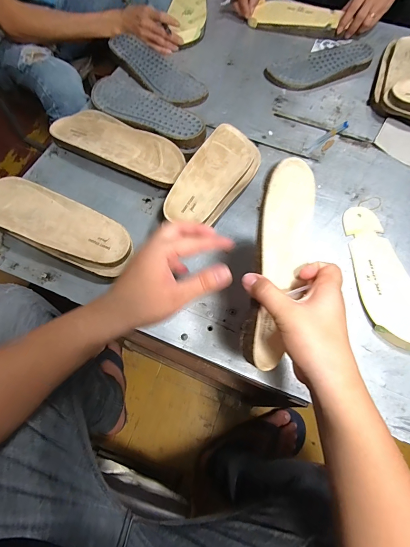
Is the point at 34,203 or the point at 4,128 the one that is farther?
the point at 4,128

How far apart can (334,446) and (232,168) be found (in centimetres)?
45.1

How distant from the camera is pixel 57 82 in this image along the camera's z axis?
2.086 feet

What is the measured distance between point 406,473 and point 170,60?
34.25 inches

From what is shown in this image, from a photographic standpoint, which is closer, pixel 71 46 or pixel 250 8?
pixel 250 8

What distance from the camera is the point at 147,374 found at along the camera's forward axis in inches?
33.72

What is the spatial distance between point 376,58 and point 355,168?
37.9cm

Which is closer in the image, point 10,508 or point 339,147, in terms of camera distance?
point 10,508

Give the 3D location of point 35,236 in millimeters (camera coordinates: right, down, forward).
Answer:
(-272, -59, 466)

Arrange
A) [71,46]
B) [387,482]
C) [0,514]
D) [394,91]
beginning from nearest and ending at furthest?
[387,482] < [0,514] < [394,91] < [71,46]

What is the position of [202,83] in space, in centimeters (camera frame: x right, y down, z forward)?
(-0.6, -44.1, 67.5)

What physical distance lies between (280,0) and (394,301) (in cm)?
86.7

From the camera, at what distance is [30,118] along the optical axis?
44.45 inches

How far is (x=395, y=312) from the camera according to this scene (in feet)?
1.516

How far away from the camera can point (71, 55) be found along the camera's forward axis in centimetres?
92.8

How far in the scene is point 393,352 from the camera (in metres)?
0.448

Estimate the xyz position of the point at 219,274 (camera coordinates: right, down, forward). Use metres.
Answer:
(0.016, 0.001, 0.325)

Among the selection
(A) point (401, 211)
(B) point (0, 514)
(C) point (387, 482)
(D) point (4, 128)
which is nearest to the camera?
(C) point (387, 482)

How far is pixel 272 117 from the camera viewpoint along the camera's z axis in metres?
0.650

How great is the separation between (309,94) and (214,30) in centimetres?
33.2

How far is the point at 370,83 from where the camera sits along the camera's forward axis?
27.49 inches

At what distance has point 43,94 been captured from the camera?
644 millimetres

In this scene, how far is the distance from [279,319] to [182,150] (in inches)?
16.30
